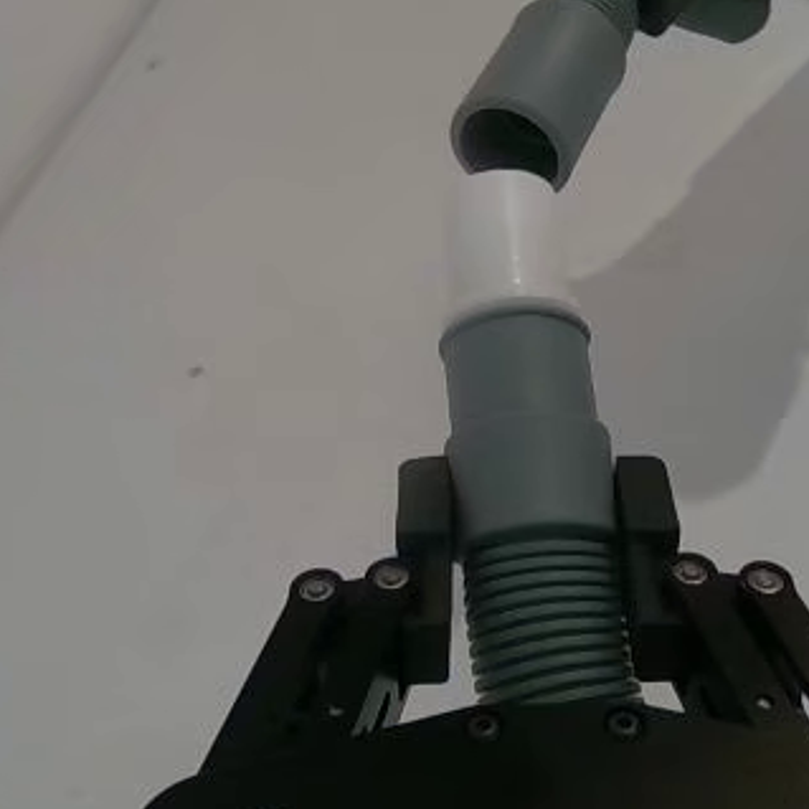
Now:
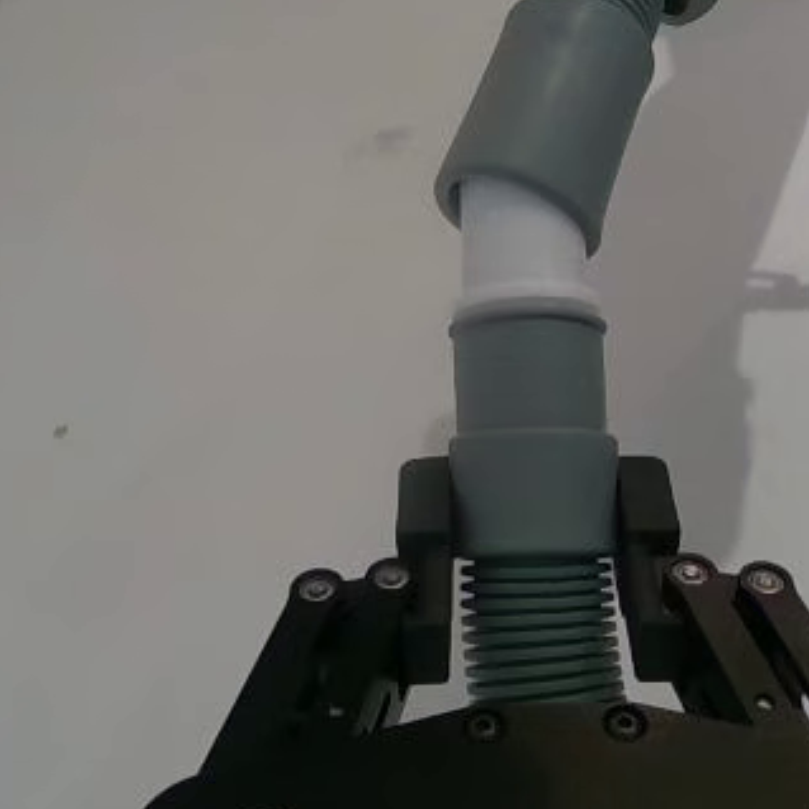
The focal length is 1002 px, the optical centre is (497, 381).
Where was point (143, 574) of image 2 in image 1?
[262, 516]
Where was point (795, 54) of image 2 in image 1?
out of view
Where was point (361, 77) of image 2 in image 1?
hidden
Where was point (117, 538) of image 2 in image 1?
[241, 480]
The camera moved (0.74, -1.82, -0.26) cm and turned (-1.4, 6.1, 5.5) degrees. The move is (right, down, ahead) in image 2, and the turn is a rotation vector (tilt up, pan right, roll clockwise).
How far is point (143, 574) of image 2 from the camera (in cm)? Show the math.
In image 1: (262, 516)
Lens distortion: small
Corrected for the turn = (262, 516) rotated by (1.4, -6.1, -5.5) degrees = (161, 523)
Shift in y = 523 − 574 = -51 px
Pixels from centre = 523 − 381 = 142 px
Depth = (focal length × move down − pixels from centre × move ahead) / shift = (1002 × (-1.82) − 142 × (-0.26)) / (-51) = (-1823.64 − (-36.92)) / (-51) = -1786.72 / (-51) = 35.0 cm
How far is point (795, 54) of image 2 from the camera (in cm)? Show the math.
In image 1: out of view, so can't triangulate
Estimated depth ≈ 41.0 cm
